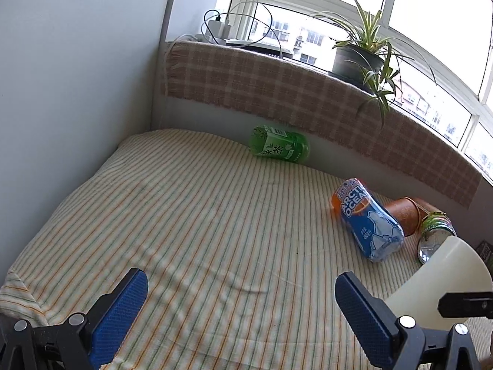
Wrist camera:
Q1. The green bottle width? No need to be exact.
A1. 58 millimeters

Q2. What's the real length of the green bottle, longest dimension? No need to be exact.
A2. 119 millimeters

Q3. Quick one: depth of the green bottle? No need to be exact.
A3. 401 millimeters

